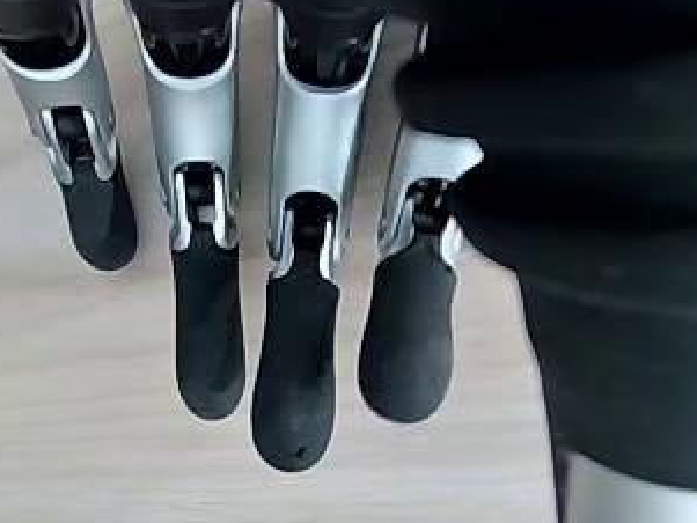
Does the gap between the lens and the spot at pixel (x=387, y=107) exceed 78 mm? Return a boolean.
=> true
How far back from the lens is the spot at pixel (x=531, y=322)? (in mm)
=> It's roughly 63 mm from the lens.
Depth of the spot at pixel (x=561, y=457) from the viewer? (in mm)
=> About 69 mm.
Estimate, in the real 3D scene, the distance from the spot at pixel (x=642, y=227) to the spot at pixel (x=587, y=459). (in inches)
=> Looks like 0.9 in.
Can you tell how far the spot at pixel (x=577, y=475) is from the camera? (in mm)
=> 67 mm.
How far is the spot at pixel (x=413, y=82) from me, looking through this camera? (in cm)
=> Around 6.2 cm.
